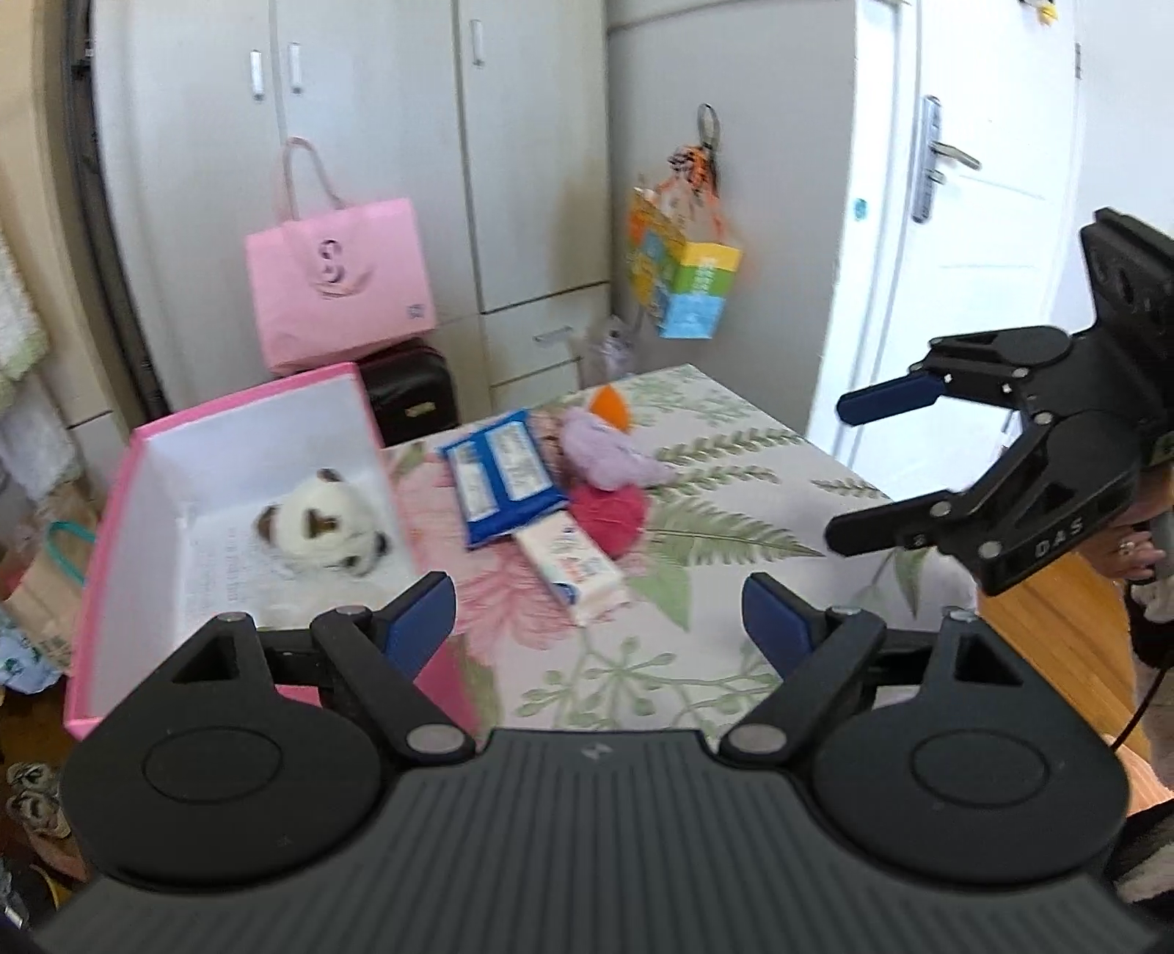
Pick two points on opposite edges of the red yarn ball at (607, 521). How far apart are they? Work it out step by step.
True size ≈ 4.9 cm
Edges: (576, 520), (644, 523)
Size in the image = √((644 − 576)² + (523 − 520)²) = 68 px
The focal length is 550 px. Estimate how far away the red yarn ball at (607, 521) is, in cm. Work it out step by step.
Depth = focal length × true size / size in the image = 550 × 4.9 / 68 = 39.6 cm
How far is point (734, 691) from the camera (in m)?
0.295
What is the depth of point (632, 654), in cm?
32.2
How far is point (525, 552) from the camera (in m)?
0.376
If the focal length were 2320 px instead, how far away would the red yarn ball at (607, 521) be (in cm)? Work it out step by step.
Depth = focal length × true size / size in the image = 2320 × 4.9 / 68 = 167.2 cm
